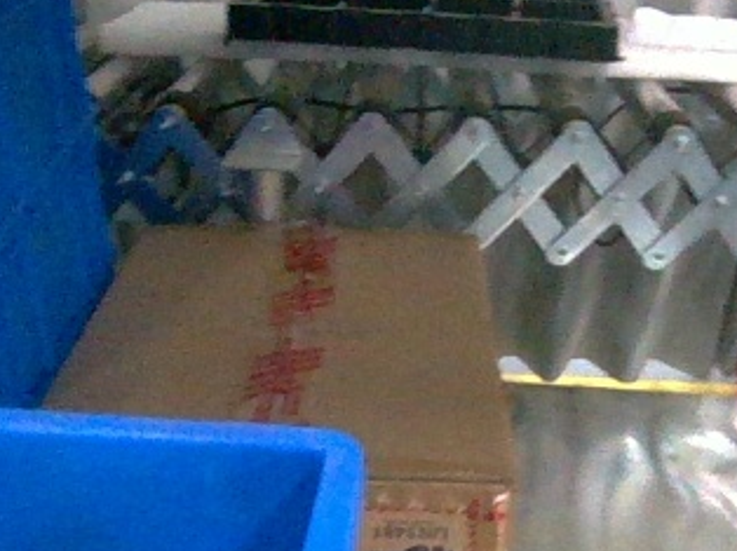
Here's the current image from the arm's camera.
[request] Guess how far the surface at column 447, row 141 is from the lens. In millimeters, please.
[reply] 1040
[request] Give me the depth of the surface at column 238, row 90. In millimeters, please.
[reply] 1141
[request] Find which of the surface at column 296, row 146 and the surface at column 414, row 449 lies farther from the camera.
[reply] surface at column 296, row 146
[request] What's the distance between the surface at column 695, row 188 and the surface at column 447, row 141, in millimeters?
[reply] 272
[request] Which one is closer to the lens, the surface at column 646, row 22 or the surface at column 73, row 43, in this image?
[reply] surface at column 73, row 43
